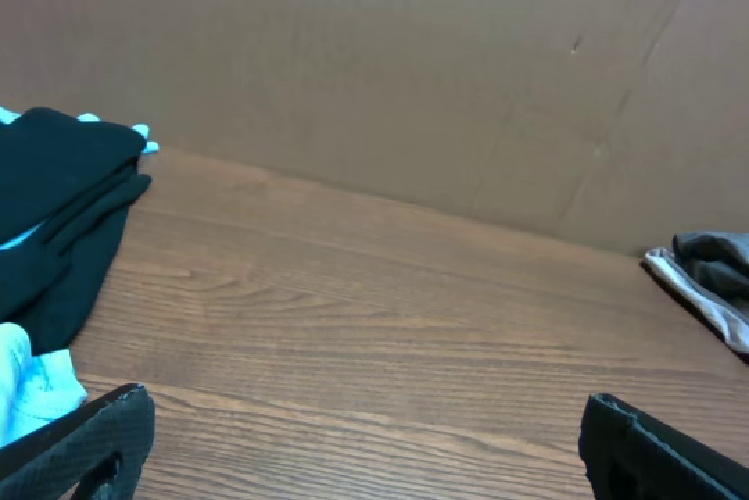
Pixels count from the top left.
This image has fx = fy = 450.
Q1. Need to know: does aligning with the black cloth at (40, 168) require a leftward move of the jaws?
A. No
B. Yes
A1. B

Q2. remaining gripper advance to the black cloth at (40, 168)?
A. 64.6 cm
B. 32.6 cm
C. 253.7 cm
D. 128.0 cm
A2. B

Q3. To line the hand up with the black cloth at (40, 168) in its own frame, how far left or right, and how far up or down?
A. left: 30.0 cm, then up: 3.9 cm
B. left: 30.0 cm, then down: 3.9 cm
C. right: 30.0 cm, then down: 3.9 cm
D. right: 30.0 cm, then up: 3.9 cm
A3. B

